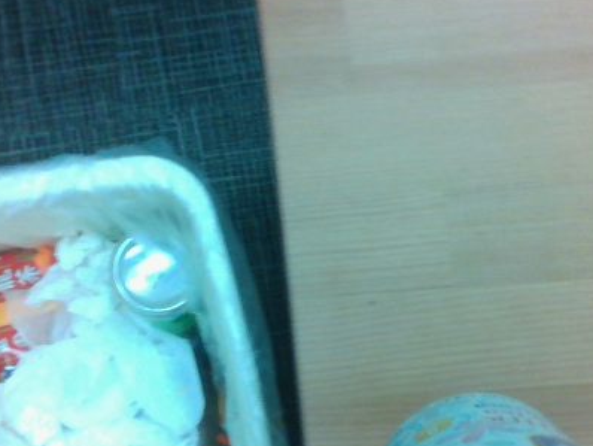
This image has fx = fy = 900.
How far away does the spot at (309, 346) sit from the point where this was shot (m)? 0.381 m
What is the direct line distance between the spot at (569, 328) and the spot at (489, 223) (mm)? 56 mm
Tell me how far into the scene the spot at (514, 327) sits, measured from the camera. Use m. 0.380 m
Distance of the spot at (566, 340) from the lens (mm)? 379 mm
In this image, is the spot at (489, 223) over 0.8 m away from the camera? No
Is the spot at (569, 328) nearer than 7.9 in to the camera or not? No
